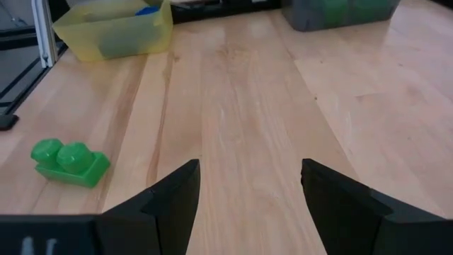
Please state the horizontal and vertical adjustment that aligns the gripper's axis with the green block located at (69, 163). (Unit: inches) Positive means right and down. [-6.0, 1.8]
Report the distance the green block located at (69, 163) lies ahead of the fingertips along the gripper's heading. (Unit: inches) 3.4
